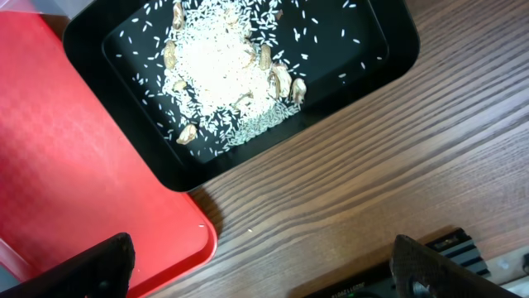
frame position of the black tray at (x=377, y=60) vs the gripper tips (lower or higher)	higher
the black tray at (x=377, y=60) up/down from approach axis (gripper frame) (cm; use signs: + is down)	-4.1
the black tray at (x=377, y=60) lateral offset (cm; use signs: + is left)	-11.0
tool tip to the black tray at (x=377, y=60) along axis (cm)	19.7
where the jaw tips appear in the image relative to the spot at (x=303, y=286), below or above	above
